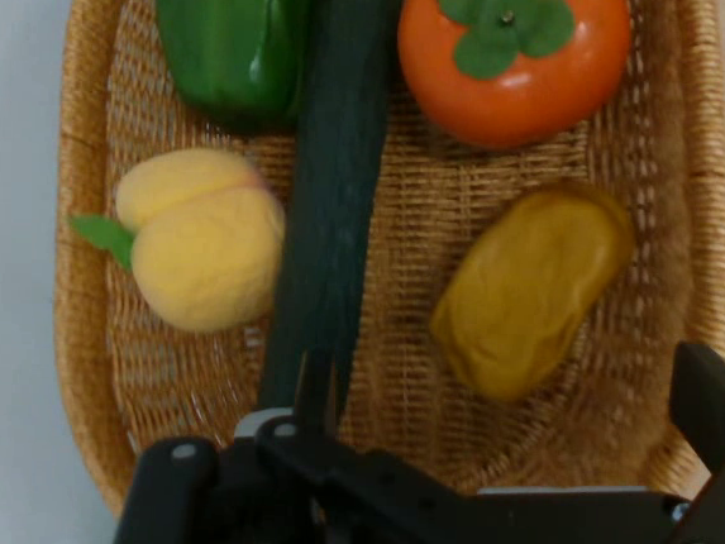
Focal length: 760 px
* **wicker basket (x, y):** (91, 399)
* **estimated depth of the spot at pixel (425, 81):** 293 millimeters.
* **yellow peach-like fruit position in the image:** (205, 246)
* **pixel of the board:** Not in this picture.
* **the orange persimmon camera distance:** 279 millimeters.
